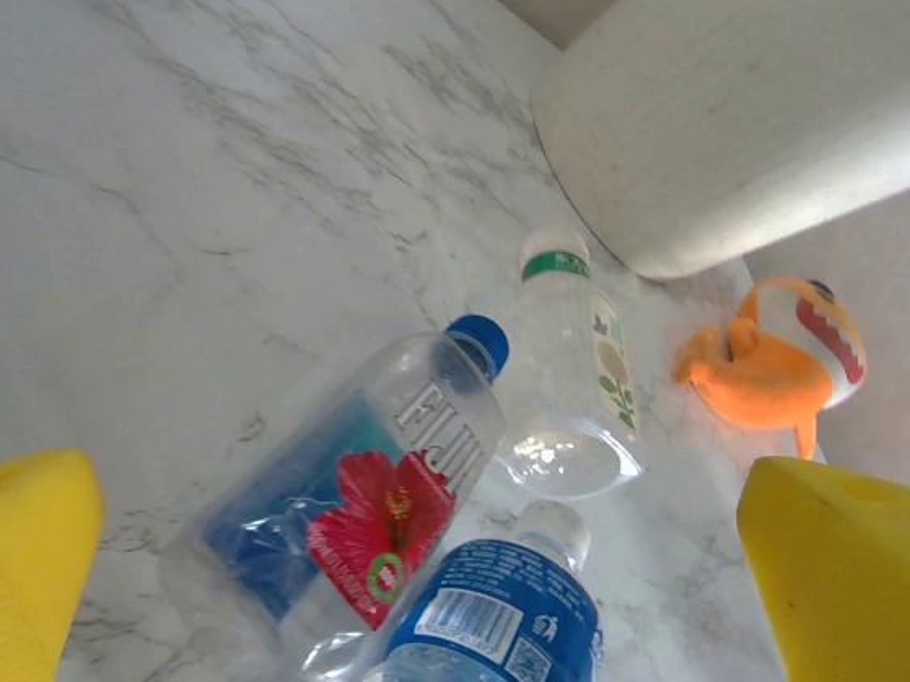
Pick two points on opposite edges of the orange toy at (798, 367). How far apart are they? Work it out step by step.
Physical span ≈ 11.3 cm
Edges: (730, 322), (844, 398)
Span in the image = √((844 - 730)² + (398 - 322)²) = 137 px
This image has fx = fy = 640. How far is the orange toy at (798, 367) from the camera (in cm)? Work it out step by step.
Distance = focal length × physical span / span in the image = 640 × 11.3 / 137 = 52.8 cm
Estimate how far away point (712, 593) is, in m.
0.39
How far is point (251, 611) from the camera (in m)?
0.16
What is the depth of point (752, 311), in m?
0.55
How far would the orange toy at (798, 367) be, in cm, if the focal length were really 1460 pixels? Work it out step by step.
Distance = focal length × physical span / span in the image = 1460 × 11.3 / 137 = 120.4 cm
